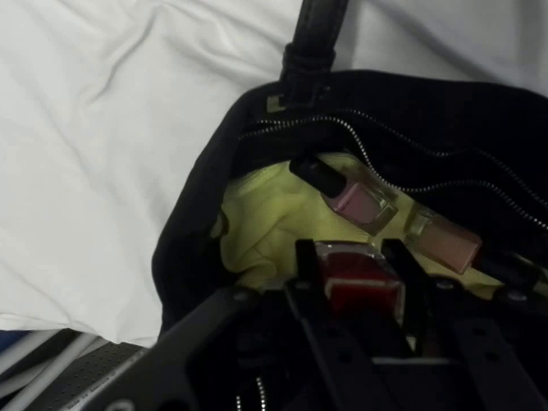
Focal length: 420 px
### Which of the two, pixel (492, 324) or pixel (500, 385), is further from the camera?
pixel (492, 324)

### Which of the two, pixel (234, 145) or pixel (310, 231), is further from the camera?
pixel (310, 231)

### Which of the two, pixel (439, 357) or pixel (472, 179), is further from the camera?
pixel (472, 179)

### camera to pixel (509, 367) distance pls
8.5 cm

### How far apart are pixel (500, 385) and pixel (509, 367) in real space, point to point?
0.8 cm

